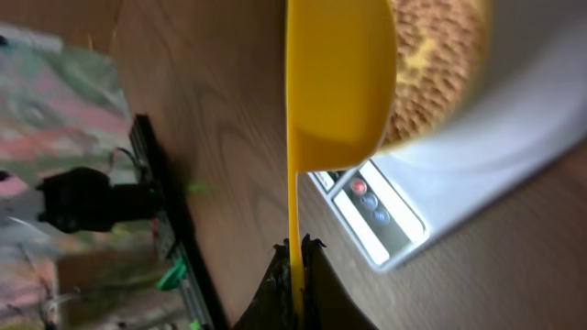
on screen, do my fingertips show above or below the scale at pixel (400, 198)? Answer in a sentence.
In the 2D image, the fingertips are below the scale at pixel (400, 198).
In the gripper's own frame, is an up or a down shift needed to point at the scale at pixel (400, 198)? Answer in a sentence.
Move down.
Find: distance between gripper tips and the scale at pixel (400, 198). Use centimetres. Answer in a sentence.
Distance is 14.1 cm.
